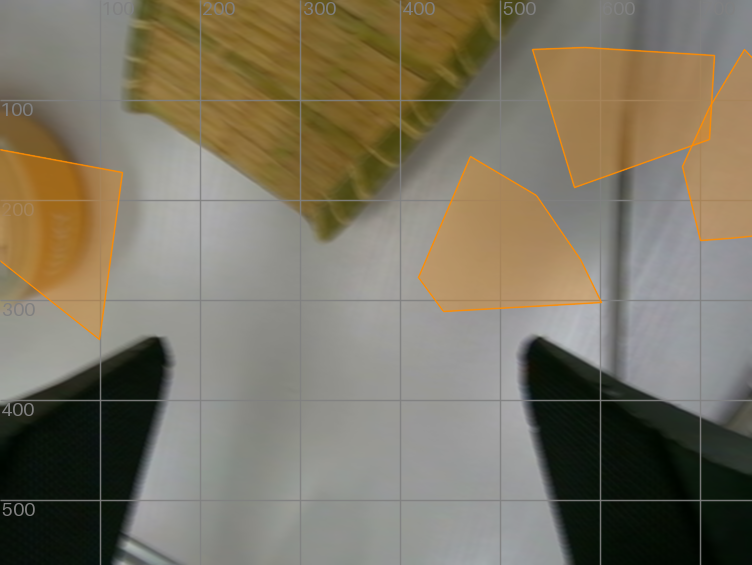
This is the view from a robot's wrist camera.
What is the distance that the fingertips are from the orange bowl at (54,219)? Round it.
25 cm.
